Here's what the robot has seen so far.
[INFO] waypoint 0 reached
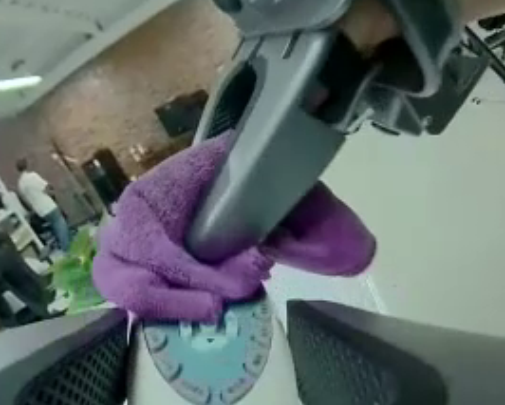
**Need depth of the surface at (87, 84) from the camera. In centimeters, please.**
372 centimetres

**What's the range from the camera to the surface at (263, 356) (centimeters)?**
7 centimetres

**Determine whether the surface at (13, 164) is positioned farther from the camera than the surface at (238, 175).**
yes

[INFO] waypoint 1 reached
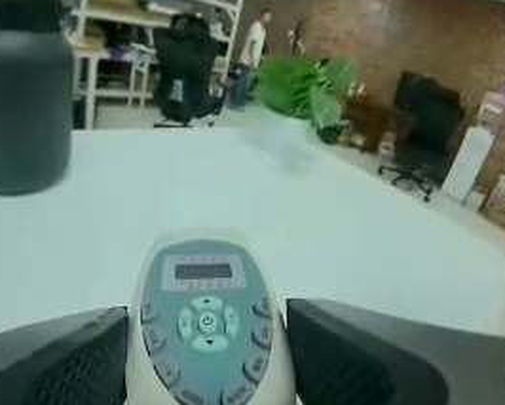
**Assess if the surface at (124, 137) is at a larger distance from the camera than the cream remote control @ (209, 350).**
yes

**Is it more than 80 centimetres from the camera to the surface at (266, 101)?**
no

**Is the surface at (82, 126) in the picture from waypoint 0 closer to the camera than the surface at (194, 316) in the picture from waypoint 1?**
no

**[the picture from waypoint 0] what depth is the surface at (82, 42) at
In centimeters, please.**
348 centimetres

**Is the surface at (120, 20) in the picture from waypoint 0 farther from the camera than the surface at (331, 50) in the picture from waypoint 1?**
no

